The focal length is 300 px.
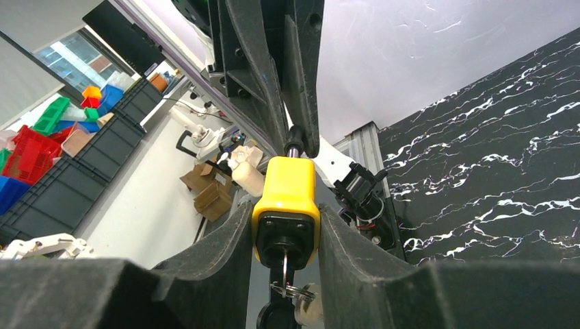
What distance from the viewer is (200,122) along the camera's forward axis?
148.9 centimetres

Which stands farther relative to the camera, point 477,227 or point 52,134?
point 52,134

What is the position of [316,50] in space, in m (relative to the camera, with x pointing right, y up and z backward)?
(0.016, 0.071, -0.179)

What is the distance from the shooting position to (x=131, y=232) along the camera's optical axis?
2.212m

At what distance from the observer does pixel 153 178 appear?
100.47 inches

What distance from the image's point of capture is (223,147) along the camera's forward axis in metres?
1.443

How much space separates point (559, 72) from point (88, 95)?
10.031ft

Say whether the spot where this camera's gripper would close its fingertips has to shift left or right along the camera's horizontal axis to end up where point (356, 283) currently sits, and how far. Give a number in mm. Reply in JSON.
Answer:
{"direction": "right", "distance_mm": 22}

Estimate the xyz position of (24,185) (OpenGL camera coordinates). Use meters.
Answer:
(-1.605, -0.108, -1.772)

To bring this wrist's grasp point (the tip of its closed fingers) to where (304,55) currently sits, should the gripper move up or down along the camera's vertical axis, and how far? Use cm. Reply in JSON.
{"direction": "up", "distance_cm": 8.4}

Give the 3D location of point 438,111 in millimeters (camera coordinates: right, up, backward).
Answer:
(370, 140, -736)

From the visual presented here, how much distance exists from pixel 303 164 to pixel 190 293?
3.77 inches

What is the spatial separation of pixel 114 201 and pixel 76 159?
388 millimetres

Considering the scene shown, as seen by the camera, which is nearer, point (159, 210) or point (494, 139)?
point (494, 139)

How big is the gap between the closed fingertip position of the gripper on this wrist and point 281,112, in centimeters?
5.7

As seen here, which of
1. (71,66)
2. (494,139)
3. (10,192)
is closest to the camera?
(494,139)

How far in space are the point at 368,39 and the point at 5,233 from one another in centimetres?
206.6

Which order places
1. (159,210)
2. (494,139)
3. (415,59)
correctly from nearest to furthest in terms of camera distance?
(494,139), (415,59), (159,210)

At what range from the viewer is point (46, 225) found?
176.6cm

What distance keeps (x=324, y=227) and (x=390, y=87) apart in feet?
2.514

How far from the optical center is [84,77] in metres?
2.732

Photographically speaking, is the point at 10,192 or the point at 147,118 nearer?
the point at 147,118

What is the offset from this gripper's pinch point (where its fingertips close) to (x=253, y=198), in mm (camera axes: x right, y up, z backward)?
(-122, -91, -894)

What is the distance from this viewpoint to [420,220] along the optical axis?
1.896ft

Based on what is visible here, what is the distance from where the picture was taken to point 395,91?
802mm

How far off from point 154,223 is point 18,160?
961 millimetres

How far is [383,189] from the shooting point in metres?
0.689
